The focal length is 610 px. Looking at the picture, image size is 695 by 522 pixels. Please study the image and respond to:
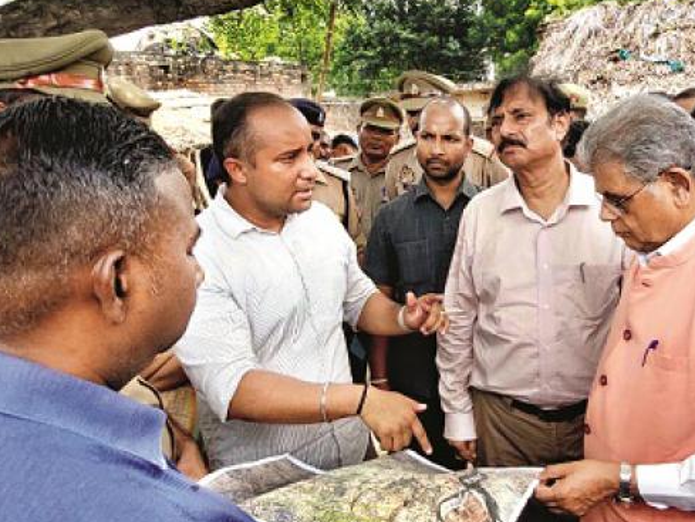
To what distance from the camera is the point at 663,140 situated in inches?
66.2

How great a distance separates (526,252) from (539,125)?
548 mm

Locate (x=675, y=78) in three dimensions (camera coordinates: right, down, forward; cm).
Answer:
(515, -286, 973)

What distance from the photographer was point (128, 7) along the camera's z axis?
555cm

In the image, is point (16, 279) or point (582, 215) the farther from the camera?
point (582, 215)

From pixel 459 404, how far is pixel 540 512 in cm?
54

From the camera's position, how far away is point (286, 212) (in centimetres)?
212

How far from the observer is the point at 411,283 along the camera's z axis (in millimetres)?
3293

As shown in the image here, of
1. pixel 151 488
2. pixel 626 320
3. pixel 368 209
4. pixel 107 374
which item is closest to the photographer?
pixel 151 488

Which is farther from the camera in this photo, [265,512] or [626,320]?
[626,320]

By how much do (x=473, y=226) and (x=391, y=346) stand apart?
3.40 ft

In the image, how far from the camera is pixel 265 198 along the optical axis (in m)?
2.07

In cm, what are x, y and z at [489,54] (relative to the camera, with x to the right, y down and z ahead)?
(769, -1117, 3336)

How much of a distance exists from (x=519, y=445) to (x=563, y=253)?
33.0 inches

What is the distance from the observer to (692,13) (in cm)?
1038

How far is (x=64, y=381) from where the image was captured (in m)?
0.71

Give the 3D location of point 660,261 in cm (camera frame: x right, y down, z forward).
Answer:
(88, 0, 174)

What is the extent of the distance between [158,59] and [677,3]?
10051 mm

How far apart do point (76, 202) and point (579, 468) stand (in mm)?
1579

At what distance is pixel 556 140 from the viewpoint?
103 inches

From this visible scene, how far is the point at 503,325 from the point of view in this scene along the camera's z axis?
2526 mm

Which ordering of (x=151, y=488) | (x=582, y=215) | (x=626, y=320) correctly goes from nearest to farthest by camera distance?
(x=151, y=488) → (x=626, y=320) → (x=582, y=215)

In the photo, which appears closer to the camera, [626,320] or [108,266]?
[108,266]
